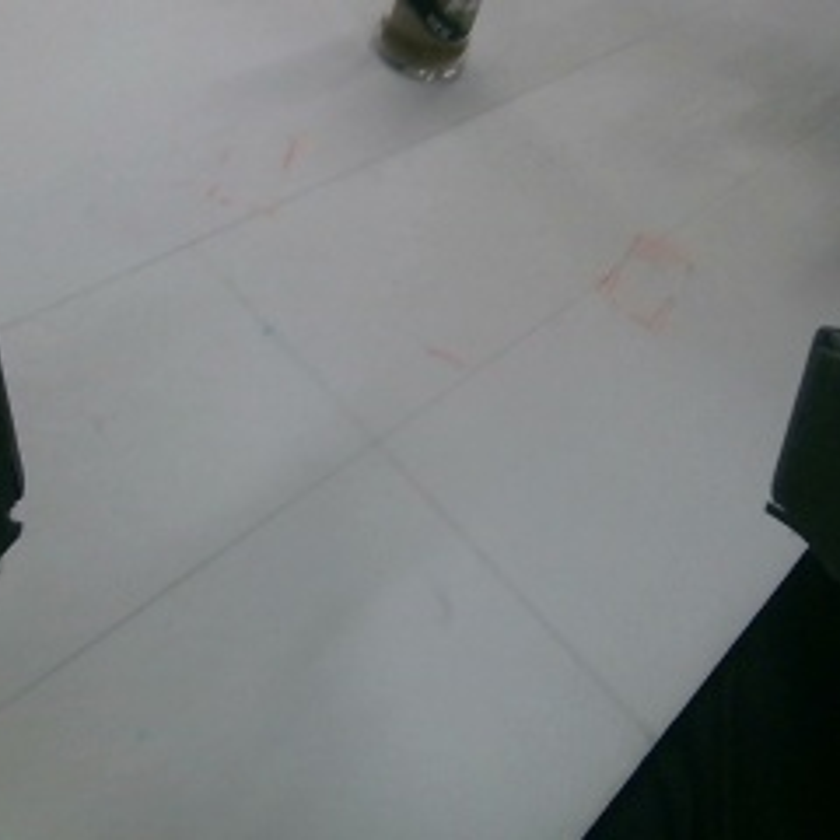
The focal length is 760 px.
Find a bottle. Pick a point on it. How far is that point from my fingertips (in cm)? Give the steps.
Where the fingertips would meet: at (383, 387), depth ~ 10.8 cm
Bottle: at (428, 43), depth ~ 31.3 cm
Forward = object depth - fingertip depth = 31.3 - 10.8 = 20.5 cm
Right of the fingertips ~ 2.8 cm
Down from the fingertips ~ -15.1 cm
Distance = sqrt(forward**2 + right**2 + down**2) = sqrt(20.5**2 + 2.8**2 + (-15.1)**2) = 25.6 cm
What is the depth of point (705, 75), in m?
0.373
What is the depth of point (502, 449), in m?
0.231
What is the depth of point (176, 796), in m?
0.165
